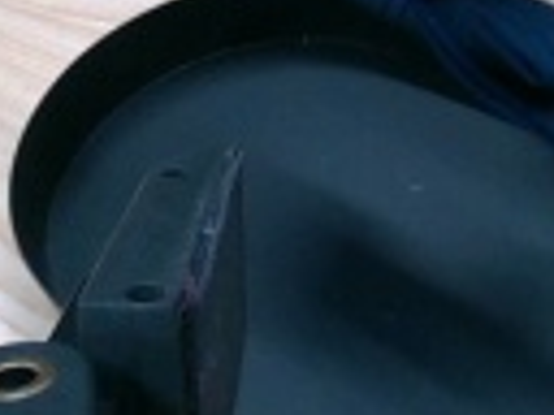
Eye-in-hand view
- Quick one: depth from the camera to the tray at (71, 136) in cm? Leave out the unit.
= 32.3
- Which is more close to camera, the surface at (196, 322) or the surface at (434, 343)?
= surface at (196, 322)
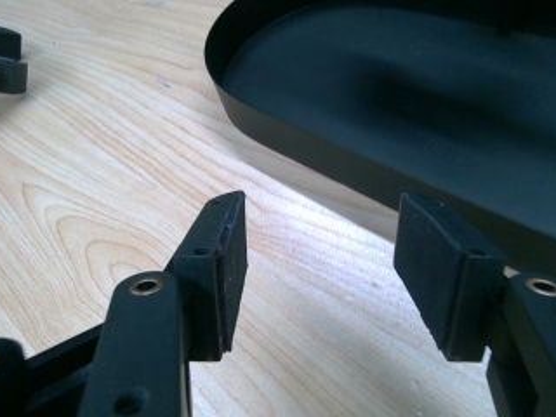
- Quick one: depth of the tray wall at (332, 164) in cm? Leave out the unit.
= 17.0
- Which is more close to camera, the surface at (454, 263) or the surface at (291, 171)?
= surface at (454, 263)
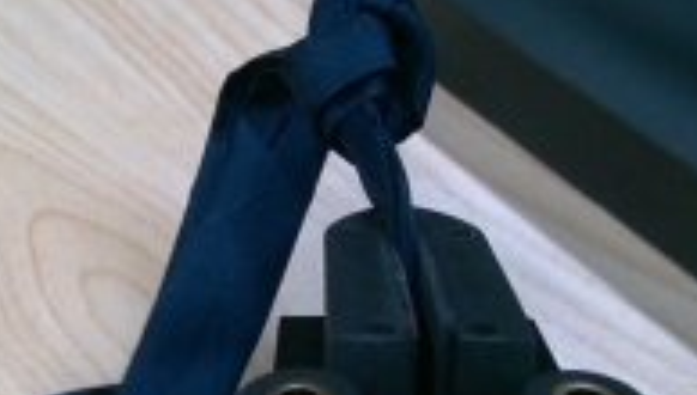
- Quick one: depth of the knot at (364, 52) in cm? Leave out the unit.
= 10.6
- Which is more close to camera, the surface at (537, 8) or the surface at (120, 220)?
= surface at (120, 220)
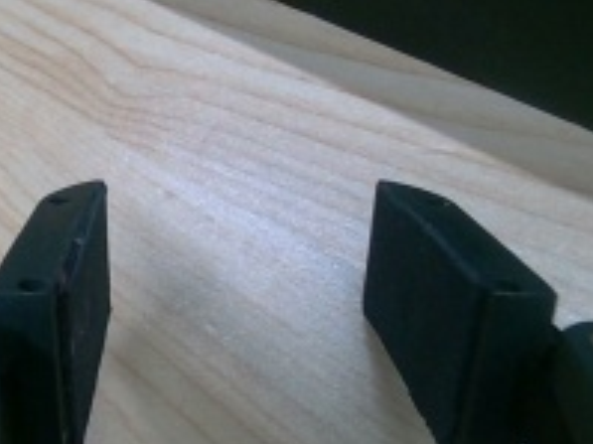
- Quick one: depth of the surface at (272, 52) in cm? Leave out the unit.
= 14.2
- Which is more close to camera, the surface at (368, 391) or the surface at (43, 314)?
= surface at (43, 314)
